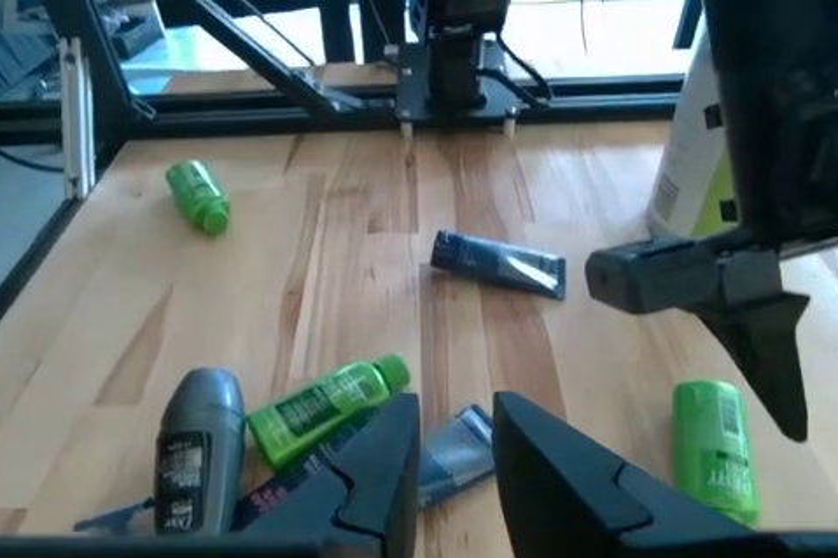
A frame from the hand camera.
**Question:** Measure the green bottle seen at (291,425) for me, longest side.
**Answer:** 9.7 cm.

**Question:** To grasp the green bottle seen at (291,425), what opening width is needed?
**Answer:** 3.0 cm.

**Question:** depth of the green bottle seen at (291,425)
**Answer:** 31.7 cm.

